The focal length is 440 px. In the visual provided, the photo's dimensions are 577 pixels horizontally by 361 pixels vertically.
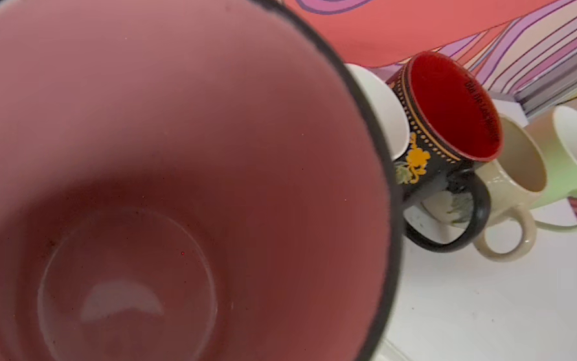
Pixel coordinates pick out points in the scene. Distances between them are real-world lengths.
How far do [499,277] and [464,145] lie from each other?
174 mm

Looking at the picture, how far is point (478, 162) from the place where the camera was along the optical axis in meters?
0.407

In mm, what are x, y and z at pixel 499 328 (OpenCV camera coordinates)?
(207, 146, 510)

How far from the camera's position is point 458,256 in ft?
1.732

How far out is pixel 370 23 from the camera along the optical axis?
1.902 feet

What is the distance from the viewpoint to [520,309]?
1.790ft

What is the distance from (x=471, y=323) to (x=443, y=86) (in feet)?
0.719

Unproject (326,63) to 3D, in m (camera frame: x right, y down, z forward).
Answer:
(0.006, -0.019, 0.086)

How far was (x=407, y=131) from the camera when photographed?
1.266 ft

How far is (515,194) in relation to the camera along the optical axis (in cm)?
47.3

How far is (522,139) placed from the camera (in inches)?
20.72

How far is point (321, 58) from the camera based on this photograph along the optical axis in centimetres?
8.6

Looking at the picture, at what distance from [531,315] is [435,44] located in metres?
0.325

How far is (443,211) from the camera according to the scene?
50.5 centimetres

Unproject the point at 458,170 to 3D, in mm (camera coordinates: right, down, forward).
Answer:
(130, -5, 409)
